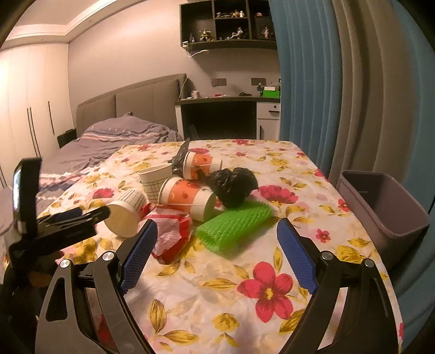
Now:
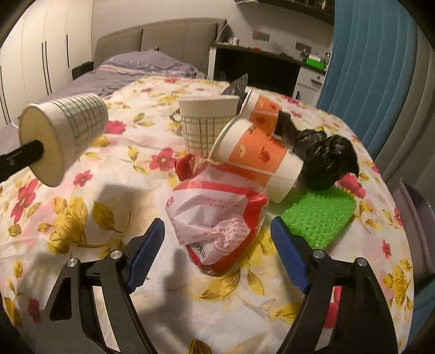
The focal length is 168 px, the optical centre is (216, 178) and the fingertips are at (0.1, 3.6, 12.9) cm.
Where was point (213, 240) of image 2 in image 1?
[158, 241]
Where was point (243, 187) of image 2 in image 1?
[175, 214]
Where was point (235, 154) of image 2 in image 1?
[170, 198]
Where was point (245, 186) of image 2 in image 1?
[177, 214]
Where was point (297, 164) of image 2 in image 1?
[206, 195]
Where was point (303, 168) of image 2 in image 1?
[212, 196]
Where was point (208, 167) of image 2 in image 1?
[155, 208]
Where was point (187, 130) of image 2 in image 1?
[146, 190]
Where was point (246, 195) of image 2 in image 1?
[178, 219]
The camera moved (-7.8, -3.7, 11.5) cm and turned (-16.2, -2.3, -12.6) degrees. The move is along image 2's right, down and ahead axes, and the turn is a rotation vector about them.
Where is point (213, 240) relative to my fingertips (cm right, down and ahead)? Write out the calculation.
In image 1: (158, 241)
Lens distortion: too large to triangulate
Estimated depth ≈ 11.0 cm
Right of the camera = (x - centre x) * depth / focal length = (213 - 216) * 11.0 / 168 = -0.2 cm
Down from the camera = (y - centre y) * depth / focal length = (240 - 178) * 11.0 / 168 = 4.1 cm
From the fingertips = (right, down, depth) - fingertips = (-0.2, 4.1, 11.0) - (0.1, 3.6, 12.9) = (-0.3, 0.5, -1.9) cm
Between the fingers? yes
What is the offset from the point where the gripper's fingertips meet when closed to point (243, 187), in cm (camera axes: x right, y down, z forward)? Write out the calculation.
In image 1: (175, 214)
Lens distortion: small
Corrected for the turn = (175, 214) rotated by (16.2, 2.3, 12.6) degrees = (181, 157)
Disparity in x = 181 - 243 = -62 px
Pixels from centre = 181 - 216 = -35 px
Depth = (focal length * move right - pixels from centre * move ahead) / disparity = (168 * (-7.8) - (-35) * 11.5) / (-62) = (-1310.4 - (-402.5)) / (-62) = -907.9 / (-62) = 14.6 cm
Right of the camera = (x - centre x) * depth / focal length = (243 - 216) * 14.6 / 168 = 2.3 cm
Down from the camera = (y - centre y) * depth / focal length = (187 - 178) * 14.6 / 168 = 0.8 cm
From the fingertips = (right, down, depth) - fingertips = (2.3, 0.8, 14.6) - (0.1, 3.6, 12.9) = (2.2, -2.8, 1.7) cm
Between the fingers? no
